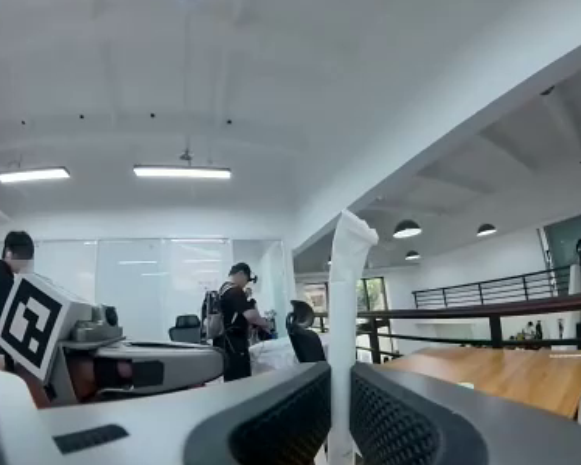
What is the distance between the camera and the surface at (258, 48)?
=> About 2.42 m
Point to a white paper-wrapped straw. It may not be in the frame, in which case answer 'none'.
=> (347, 327)
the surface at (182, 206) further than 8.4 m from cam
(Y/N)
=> N
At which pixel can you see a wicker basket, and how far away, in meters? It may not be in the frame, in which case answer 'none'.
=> none
